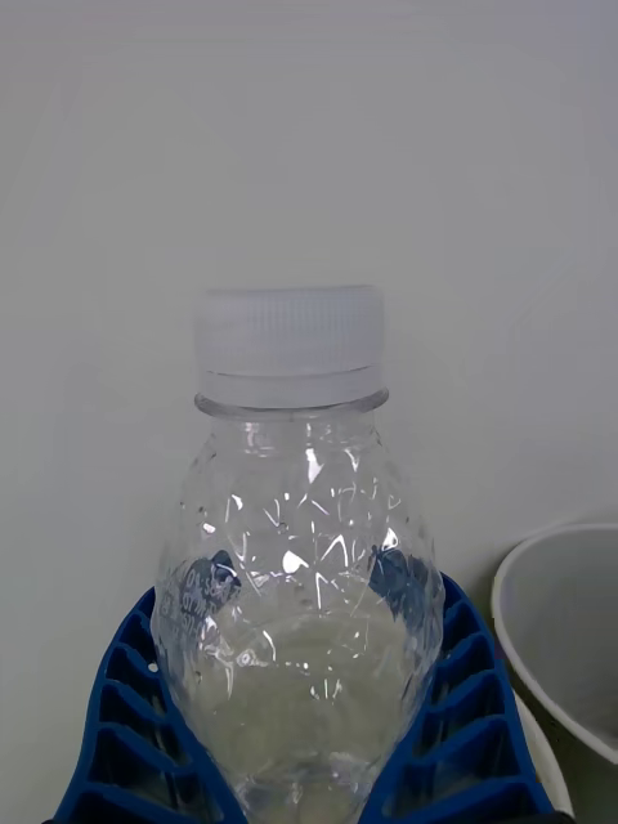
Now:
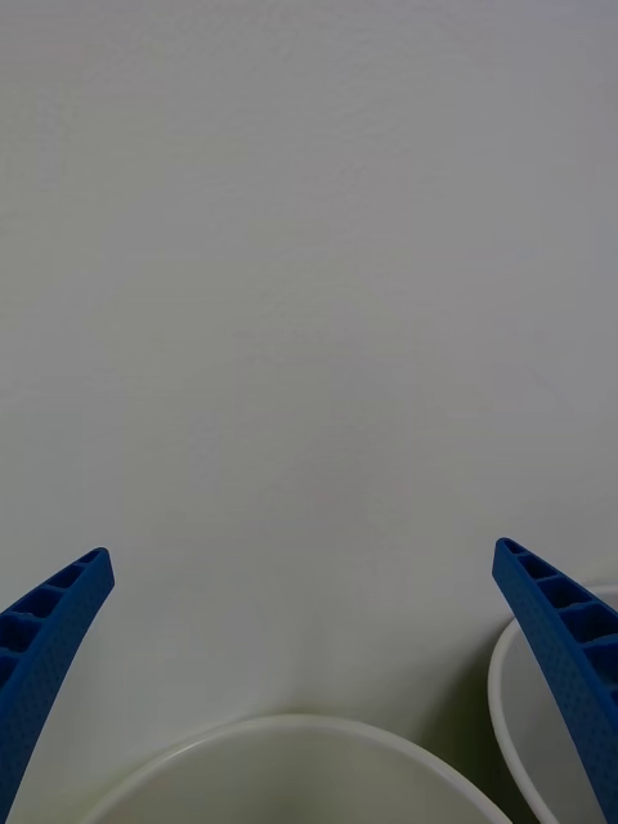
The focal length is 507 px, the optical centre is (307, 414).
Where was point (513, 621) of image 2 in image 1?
[518, 546]
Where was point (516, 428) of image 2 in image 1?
[525, 401]
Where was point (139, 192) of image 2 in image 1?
[257, 259]
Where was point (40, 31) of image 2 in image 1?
[198, 164]
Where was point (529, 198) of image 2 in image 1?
[540, 226]
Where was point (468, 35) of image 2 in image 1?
[493, 110]
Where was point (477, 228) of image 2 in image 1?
[497, 255]
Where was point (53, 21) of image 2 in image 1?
[206, 156]
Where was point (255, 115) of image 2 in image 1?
[335, 195]
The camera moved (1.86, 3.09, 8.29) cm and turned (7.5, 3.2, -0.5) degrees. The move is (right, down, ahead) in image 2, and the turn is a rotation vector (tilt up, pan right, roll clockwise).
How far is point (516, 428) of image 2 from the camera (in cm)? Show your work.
In image 1: (525, 401)
Lens distortion: small
Without the rotation = (525, 401) rotated by (-7.5, -3.2, 0.5) degrees = (493, 469)
Parallax in y = 469 - 428 = 41 px
Pixels from centre = 469 - 414 = 55 px
Depth = (focal length · move down - pixels from centre · move ahead) / parallax = (507 · 3.09 - 55 · 8.29) / 41 = (1566.63 - 455.95) / 41 = 1110.68 / 41 = 27.1 cm
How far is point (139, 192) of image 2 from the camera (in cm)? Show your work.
In image 1: (257, 259)
Lens distortion: small
Without the rotation = (257, 259) rotated by (-7.5, -3.2, 0.5) degrees = (231, 328)
Parallax in y = 328 - 192 = 136 px
Pixels from centre = 328 - 414 = -86 px
Depth = (focal length · move down - pixels from centre · move ahead) / parallax = (507 · 3.09 - (-86) · 8.29) / 136 = (1566.63 - (-712.94)) / 136 = 2279.57 / 136 = 16.8 cm
